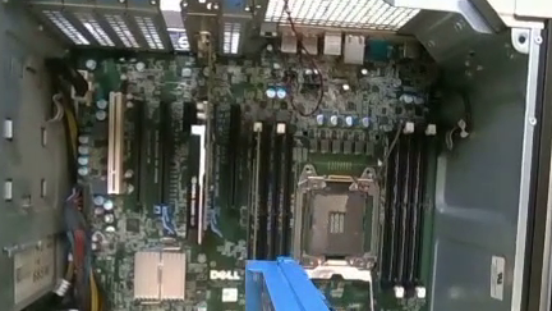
<question>Planning a pinch grasp: is the processor socket @ [335, 206] narrower than the 20 cm finger gap?
(A) Yes (B) No</question>
<answer>A</answer>
